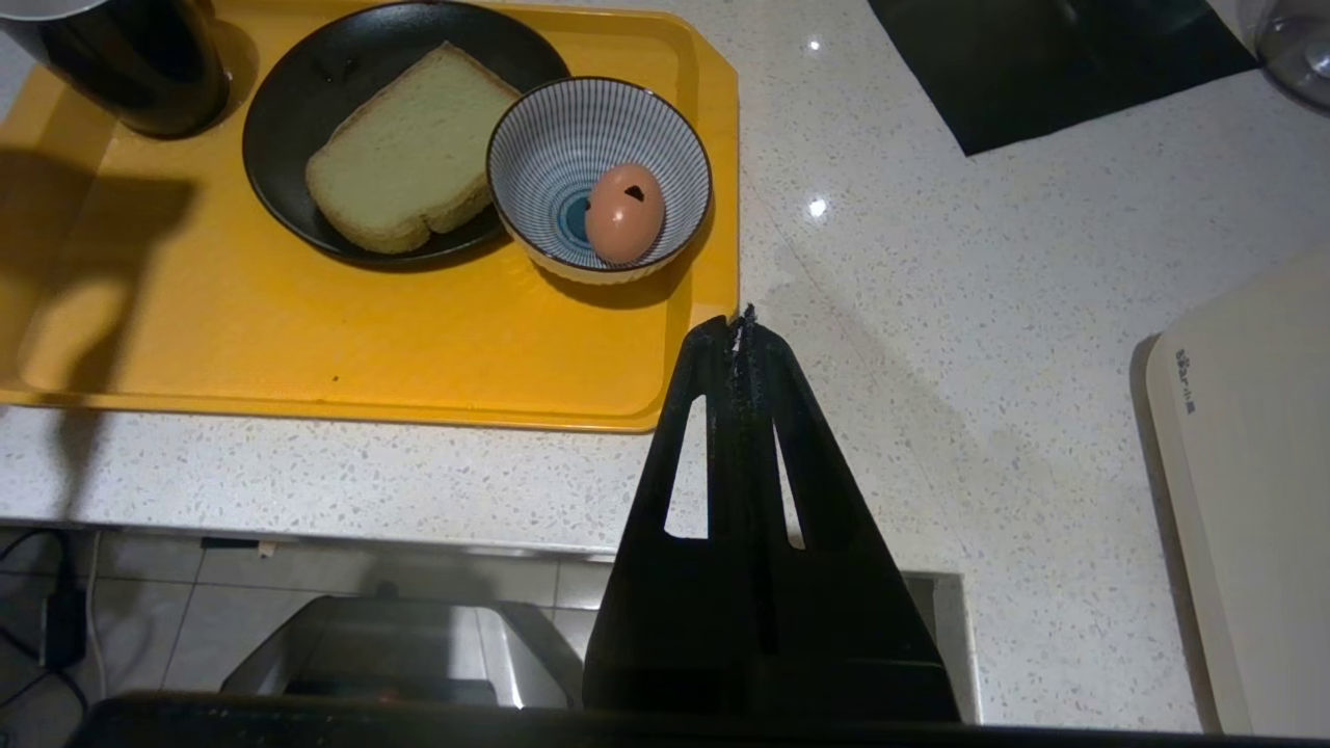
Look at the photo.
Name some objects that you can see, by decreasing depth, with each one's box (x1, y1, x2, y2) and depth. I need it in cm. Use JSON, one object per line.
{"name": "black power adapter", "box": [38, 586, 86, 670], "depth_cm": 111.5}
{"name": "black mat", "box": [869, 0, 1256, 155], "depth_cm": 47.7}
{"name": "black plate", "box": [242, 2, 569, 266], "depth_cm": 43.2}
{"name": "yellow tray", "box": [0, 0, 739, 431], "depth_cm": 39.0}
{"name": "bread slice", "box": [305, 44, 520, 253], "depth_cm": 38.9}
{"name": "black mug", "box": [0, 0, 229, 137], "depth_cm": 37.6}
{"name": "striped bowl", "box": [486, 77, 712, 285], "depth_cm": 36.7}
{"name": "brown egg", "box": [585, 163, 664, 264], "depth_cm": 34.4}
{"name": "white plastic appliance", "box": [1146, 251, 1330, 738], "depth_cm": 31.1}

